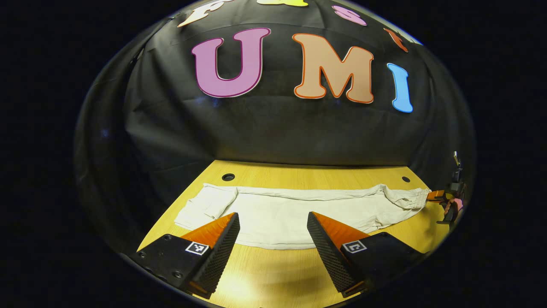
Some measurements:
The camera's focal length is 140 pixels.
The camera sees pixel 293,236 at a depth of 0.28 m.
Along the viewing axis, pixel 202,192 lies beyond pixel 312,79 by 0.06 m.
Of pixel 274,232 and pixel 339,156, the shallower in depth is pixel 274,232.
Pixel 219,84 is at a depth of 0.39 m.
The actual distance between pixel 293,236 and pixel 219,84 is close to 0.57 m.
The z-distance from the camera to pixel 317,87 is 0.38 m.
